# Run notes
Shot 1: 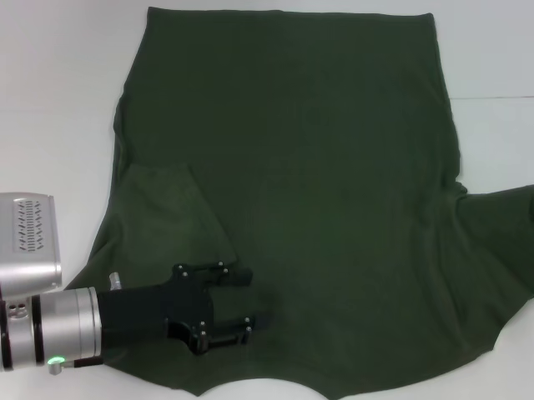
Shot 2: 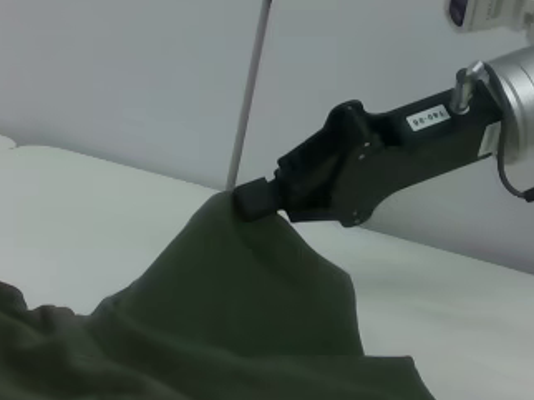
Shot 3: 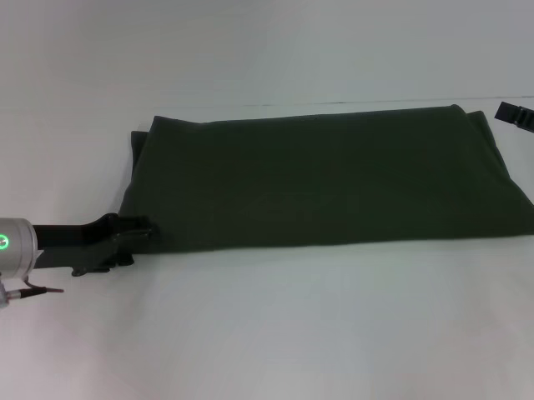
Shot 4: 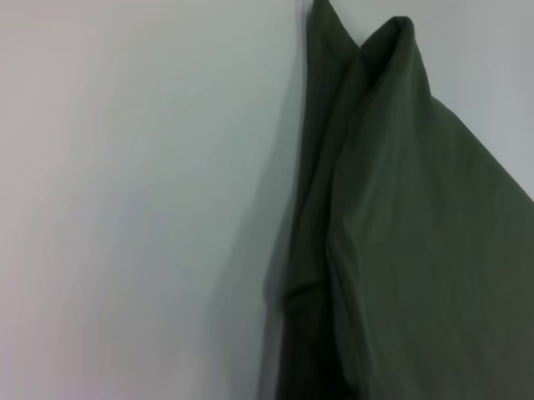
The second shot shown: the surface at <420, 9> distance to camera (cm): 78
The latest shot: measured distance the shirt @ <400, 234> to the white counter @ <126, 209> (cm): 17
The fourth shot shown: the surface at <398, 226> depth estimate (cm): 28
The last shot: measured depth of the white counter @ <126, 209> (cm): 16
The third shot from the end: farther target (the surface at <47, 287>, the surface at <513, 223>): surface at <513, 223>
